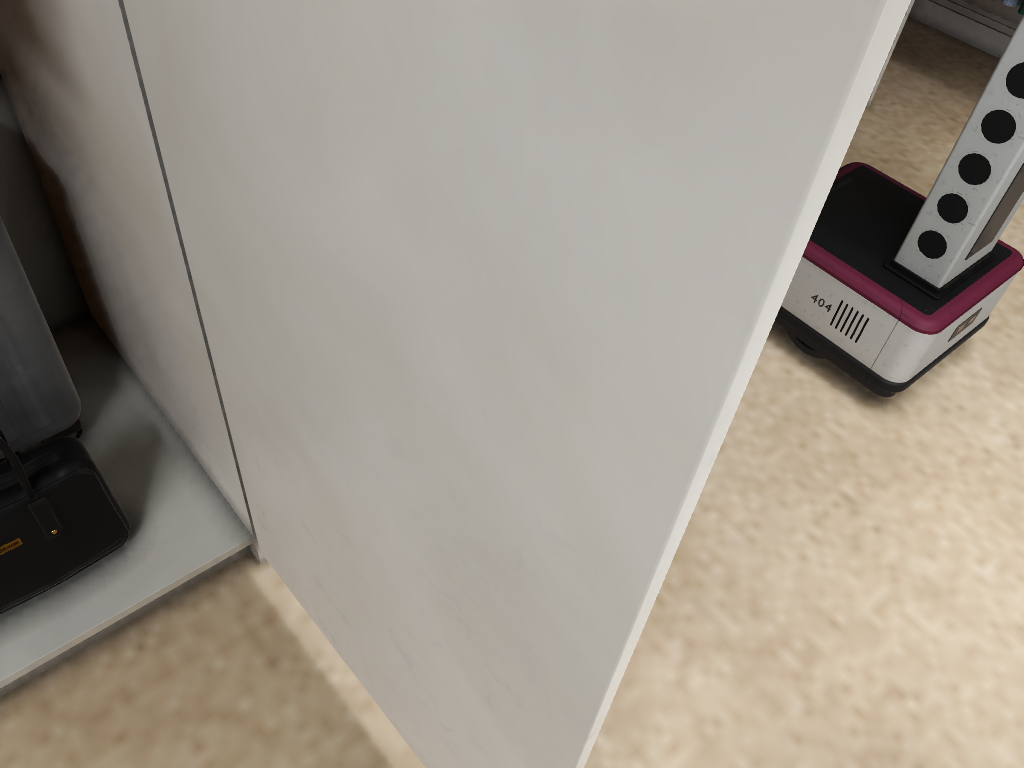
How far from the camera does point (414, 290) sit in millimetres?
541

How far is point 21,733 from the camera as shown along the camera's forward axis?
118.8 centimetres

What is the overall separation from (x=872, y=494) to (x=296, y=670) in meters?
1.059

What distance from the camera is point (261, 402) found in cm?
93.3

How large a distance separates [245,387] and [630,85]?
0.723m

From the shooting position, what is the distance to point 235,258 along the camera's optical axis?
2.557 feet

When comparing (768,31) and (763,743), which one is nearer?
(768,31)

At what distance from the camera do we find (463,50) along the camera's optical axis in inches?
15.59

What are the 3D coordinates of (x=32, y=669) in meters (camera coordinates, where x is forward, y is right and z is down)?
(1.183, -0.658, 0.392)

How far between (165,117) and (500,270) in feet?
1.481

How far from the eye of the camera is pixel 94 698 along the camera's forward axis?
48.33 inches

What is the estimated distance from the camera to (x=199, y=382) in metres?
1.139

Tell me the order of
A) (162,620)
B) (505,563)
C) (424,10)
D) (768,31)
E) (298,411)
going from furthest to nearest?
(162,620), (298,411), (505,563), (424,10), (768,31)

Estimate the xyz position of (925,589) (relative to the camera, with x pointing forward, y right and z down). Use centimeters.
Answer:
(146.5, 70.3, 34.9)

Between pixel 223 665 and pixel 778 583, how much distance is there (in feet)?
2.939

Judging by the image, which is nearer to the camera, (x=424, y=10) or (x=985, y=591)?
(x=424, y=10)

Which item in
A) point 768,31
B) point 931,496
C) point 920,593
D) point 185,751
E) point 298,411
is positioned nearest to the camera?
point 768,31

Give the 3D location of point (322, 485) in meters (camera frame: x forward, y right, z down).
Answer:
(0.899, -0.198, 0.106)

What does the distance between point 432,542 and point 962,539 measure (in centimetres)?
120.5

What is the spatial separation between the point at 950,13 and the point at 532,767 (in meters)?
3.052

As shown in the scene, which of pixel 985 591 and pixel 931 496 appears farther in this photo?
pixel 931 496

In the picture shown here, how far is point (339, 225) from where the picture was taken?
0.582 meters

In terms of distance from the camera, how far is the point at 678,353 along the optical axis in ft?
1.240
